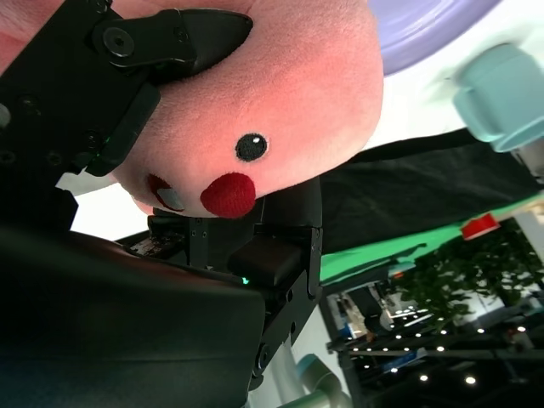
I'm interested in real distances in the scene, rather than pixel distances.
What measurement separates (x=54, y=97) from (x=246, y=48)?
4.6 cm

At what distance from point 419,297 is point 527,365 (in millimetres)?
1881

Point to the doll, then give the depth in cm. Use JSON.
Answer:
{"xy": [281, 110], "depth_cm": 8.7}

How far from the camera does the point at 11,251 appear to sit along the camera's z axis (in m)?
0.05

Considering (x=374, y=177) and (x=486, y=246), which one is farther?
(x=486, y=246)

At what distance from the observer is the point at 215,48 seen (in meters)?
0.08

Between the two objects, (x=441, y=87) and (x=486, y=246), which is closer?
(x=441, y=87)

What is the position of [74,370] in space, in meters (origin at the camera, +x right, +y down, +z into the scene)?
(-0.033, 0.027, 0.055)

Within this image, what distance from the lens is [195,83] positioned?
0.08m

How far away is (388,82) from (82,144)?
1.129 ft

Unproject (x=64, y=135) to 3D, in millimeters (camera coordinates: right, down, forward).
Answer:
(-40, -14, 63)

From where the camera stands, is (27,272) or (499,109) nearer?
(27,272)

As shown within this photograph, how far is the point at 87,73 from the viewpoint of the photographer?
6.5 cm

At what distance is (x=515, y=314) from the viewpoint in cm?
457.1

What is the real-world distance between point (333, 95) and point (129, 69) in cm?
5.2

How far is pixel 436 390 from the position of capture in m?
4.73

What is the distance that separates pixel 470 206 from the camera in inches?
34.23

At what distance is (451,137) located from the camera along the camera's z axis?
0.88m
